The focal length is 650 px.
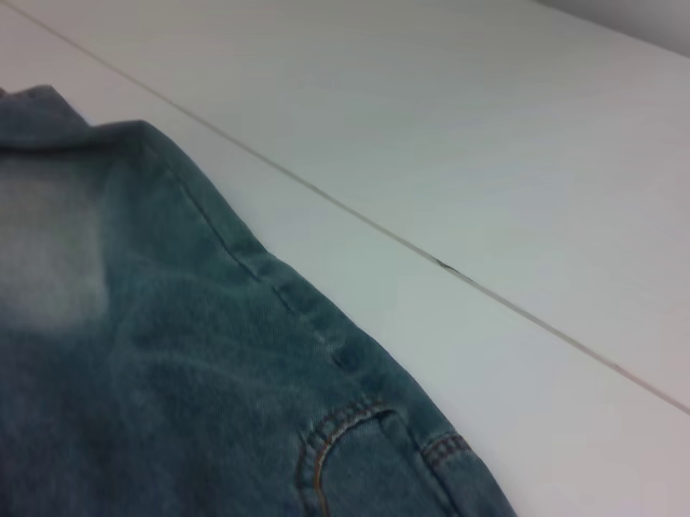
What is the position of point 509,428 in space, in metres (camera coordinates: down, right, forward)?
(0.081, 0.075, 0.315)

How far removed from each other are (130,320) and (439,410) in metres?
0.150

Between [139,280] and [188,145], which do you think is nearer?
[139,280]

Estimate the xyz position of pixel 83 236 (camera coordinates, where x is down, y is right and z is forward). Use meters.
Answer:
(-0.013, -0.150, 0.368)

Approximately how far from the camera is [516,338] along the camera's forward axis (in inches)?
14.37

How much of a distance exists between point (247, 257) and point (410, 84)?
0.320 metres

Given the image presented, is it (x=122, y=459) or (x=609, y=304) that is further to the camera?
(x=609, y=304)

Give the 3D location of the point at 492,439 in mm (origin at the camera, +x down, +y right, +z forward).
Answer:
(84, 66, 308)

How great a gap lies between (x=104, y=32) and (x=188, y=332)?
407 millimetres

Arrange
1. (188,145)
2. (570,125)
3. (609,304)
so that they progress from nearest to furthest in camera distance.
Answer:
(609,304), (188,145), (570,125)

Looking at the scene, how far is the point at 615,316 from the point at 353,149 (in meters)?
0.227

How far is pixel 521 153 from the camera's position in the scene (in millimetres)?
537

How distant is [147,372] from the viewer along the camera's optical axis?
284 mm

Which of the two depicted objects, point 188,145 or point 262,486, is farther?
point 188,145

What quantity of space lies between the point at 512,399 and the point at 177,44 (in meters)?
0.457

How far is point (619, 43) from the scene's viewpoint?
0.776 m

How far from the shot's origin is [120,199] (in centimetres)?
39.4

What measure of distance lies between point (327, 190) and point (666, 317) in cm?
23.1

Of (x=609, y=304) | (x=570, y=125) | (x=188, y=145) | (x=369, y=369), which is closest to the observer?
(x=369, y=369)

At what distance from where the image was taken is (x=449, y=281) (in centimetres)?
39.6

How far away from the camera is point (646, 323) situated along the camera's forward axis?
390 millimetres

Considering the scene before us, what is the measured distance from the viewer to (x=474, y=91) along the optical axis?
2.043 feet

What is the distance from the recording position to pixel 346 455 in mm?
268
